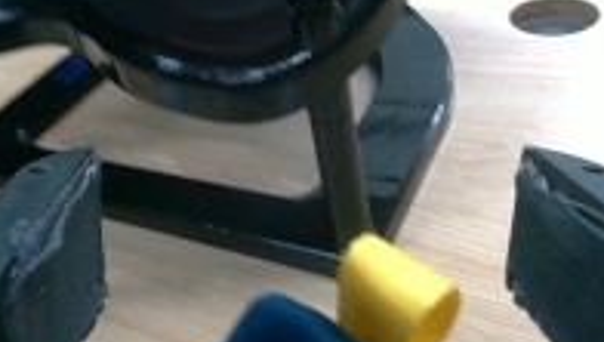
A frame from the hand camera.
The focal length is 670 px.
Between pixel <241, 90> and pixel <568, 281>, the one lying at greater depth is pixel <241, 90>.
Between pixel <180, 127> and pixel <238, 241>, the lens is nearest to pixel <238, 241>.
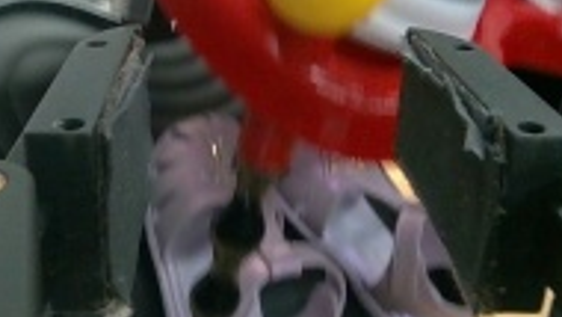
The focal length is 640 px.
Between pixel <113, 96> and pixel <273, 259>, the one lying at greater depth is pixel <273, 259>.
Between pixel <60, 170> and pixel <161, 194>, the lens is nearest to pixel <60, 170>.
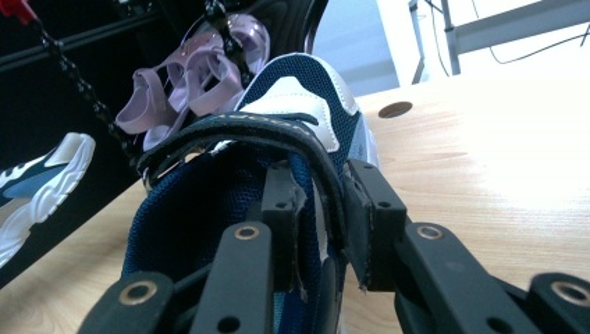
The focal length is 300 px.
Between pixel <561, 256> and pixel <501, 32>, the one lying at greater depth is pixel <501, 32>.
Between pixel <148, 75> and pixel <348, 50>, the lens is nearest to pixel <148, 75>.
